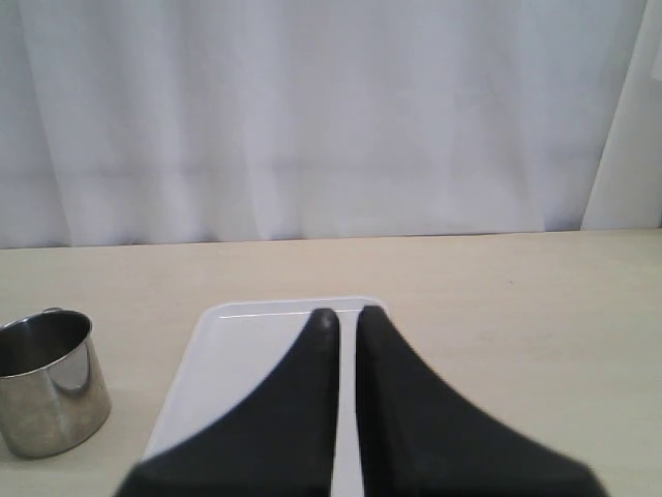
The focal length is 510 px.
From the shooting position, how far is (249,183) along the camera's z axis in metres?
0.706

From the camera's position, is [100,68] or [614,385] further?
[100,68]

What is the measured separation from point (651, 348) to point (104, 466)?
48.7 centimetres

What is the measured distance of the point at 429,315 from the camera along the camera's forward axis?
550 millimetres

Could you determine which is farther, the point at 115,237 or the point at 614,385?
the point at 115,237

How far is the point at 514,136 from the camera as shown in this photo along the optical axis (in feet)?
2.219

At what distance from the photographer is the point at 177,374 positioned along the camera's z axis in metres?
0.462

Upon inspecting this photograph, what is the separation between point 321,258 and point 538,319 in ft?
0.918

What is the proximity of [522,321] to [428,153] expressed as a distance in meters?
0.257

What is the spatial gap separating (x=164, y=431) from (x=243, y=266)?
28.9 cm

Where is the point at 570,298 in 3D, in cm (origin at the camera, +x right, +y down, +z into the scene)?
(26.9, 7.9, 57.4)

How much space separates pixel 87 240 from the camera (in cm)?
75.1

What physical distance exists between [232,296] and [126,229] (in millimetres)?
242

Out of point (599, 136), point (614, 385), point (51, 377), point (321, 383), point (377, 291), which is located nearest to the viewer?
point (321, 383)

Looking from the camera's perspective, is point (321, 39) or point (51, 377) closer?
point (51, 377)

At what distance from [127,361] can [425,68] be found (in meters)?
0.473

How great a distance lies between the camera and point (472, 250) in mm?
696

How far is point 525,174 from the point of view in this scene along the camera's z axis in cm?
70.2

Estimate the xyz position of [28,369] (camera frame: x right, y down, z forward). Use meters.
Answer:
(-0.247, 0.116, 0.422)

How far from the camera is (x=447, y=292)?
59.4cm

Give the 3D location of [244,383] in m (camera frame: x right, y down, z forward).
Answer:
(-0.076, 0.139, 0.457)

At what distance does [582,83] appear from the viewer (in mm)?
646

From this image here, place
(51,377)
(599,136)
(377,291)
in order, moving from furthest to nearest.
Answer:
(599,136)
(377,291)
(51,377)
